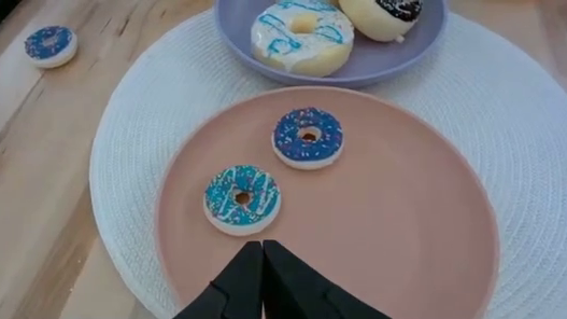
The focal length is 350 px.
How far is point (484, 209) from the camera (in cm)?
19.7
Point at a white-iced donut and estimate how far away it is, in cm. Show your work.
Position in the image: (301, 30)
Edge pixels: (251, 38), (353, 38)
Size in pixels = 353 − 251 = 102 px
Physical size ≈ 8.0 cm
Distance from the camera = focal length × physical size / size in pixels = 350 × 8.0 / 102 = 27.5 cm
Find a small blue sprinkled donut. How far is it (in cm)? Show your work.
Position in the image: (51, 44)
Edge pixels: (25, 46), (75, 46)
Size in pixels = 75 − 25 = 50 px
Physical size ≈ 4.7 cm
Distance from the camera = focal length × physical size / size in pixels = 350 × 4.7 / 50 = 32.9 cm
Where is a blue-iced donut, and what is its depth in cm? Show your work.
Position in the image: (242, 200)
Edge pixels: (216, 226), (268, 173)
Size in pixels = √((268 − 216)² + (226 − 173)²) = 74 px
Physical size ≈ 4.8 cm
Distance from the camera = focal length × physical size / size in pixels = 350 × 4.8 / 74 = 22.7 cm
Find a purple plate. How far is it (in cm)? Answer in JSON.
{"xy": [378, 59], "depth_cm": 29.4}
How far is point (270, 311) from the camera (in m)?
0.088
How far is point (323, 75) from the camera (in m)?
0.271
